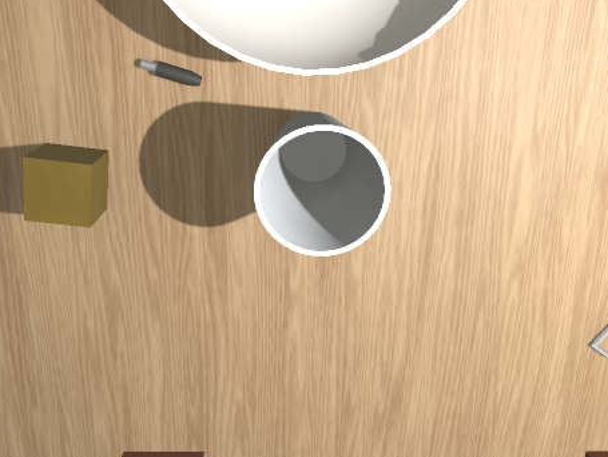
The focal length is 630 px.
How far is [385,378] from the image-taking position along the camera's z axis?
19.00 inches

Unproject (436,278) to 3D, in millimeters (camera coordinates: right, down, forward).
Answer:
(95, 36, 456)

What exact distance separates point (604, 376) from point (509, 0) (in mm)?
292

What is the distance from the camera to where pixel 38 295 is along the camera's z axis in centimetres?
45.0

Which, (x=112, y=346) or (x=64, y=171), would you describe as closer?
(x=64, y=171)

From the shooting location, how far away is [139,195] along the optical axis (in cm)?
42.8

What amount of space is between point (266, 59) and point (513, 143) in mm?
185

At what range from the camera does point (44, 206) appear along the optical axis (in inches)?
15.23

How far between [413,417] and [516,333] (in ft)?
0.339

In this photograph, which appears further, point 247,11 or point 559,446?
point 559,446

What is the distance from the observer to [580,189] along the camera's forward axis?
43.6cm

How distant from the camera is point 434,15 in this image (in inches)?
13.24

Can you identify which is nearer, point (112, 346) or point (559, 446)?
point (112, 346)

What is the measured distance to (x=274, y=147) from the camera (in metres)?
0.315

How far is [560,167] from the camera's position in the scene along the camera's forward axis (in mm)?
431

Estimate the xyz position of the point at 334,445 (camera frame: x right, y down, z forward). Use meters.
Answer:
(0.024, 0.172, 0.502)

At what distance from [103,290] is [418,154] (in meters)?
0.240
